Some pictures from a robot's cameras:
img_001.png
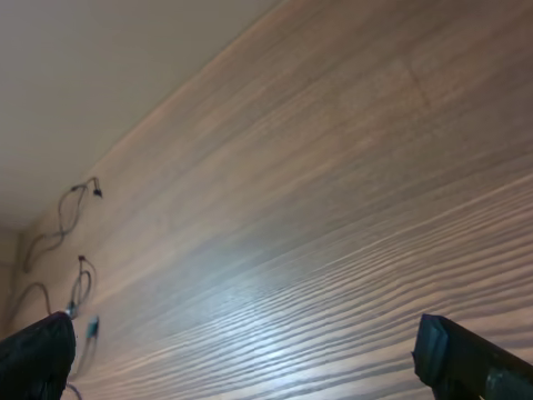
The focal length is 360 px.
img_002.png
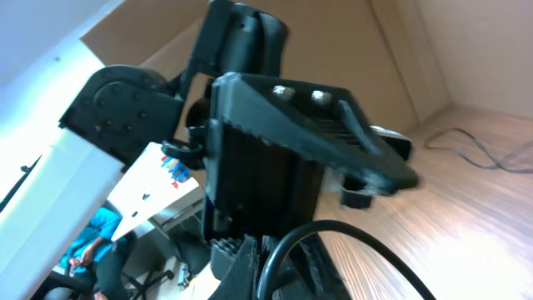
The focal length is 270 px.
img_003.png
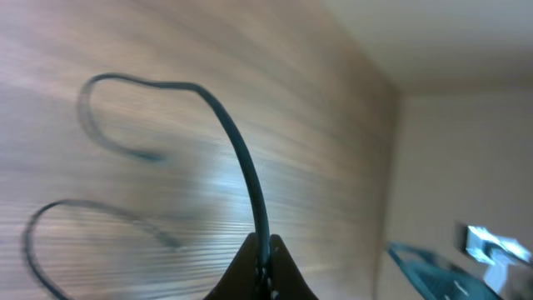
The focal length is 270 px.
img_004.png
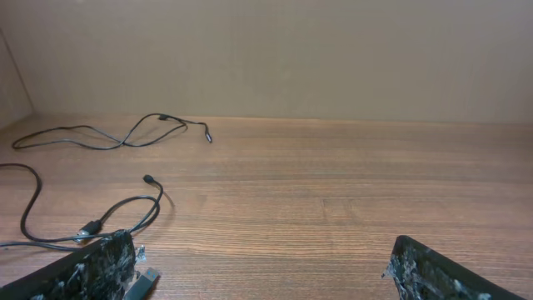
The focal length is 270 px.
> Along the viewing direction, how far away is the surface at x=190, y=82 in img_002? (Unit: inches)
7.8 inches
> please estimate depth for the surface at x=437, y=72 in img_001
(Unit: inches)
17.2 inches
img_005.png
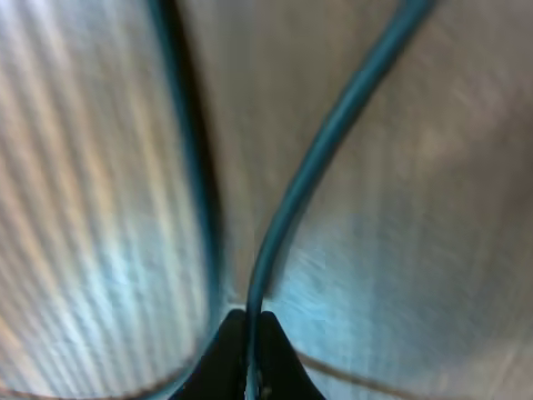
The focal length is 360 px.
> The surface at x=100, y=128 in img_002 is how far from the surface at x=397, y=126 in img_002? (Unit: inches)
33.2 inches
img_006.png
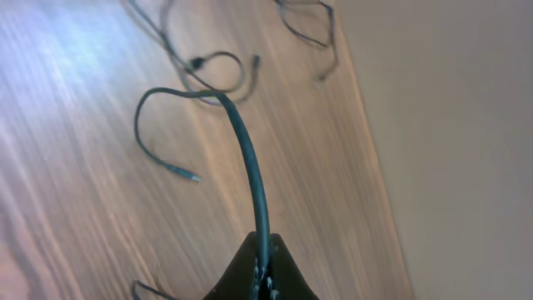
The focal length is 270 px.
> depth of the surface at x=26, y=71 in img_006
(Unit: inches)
12.0 inches
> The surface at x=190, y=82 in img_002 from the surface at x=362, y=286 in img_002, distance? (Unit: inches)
20.7 inches
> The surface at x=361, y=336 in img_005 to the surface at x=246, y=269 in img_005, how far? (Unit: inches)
1.7 inches
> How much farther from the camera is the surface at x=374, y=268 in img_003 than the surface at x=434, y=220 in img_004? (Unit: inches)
22.2 inches
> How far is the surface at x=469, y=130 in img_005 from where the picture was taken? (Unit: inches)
2.8 inches
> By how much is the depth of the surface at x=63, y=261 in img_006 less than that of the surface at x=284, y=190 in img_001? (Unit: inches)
7.5 inches
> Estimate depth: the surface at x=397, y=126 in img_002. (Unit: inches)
33.0 inches
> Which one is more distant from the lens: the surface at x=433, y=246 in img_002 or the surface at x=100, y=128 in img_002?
The surface at x=433, y=246 in img_002
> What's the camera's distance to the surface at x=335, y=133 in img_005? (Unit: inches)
2.9 inches
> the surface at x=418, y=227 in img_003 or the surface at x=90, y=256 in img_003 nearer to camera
The surface at x=90, y=256 in img_003
